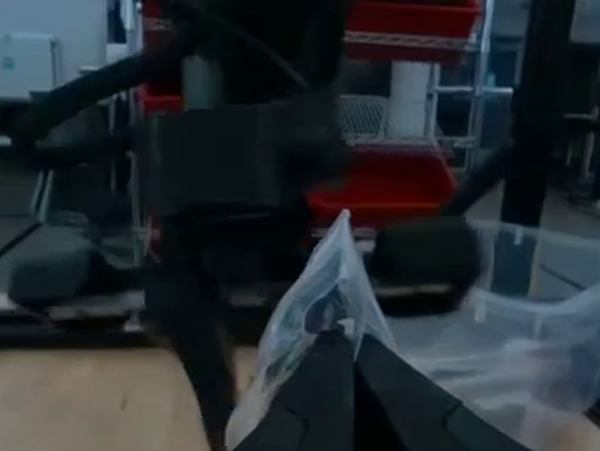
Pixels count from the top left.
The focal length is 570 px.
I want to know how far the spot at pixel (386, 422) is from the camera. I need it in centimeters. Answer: 7.2
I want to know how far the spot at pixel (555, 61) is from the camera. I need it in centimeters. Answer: 59.1
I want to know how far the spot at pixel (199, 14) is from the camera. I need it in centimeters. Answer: 21.3
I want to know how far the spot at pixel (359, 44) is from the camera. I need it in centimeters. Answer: 191.6
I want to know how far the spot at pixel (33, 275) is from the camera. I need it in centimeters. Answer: 22.0
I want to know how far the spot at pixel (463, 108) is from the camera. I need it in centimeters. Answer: 246.3
